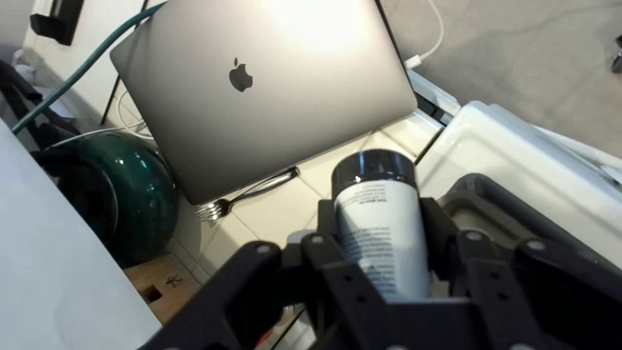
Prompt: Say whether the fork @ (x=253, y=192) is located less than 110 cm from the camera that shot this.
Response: Yes.

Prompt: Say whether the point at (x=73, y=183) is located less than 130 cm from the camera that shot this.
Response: Yes.

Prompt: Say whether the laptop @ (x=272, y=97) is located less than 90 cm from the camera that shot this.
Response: Yes.

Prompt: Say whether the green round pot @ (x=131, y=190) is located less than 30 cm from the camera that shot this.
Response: No.

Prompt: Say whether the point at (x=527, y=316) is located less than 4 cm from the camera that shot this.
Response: No.

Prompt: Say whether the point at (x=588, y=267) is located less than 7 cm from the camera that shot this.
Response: No.

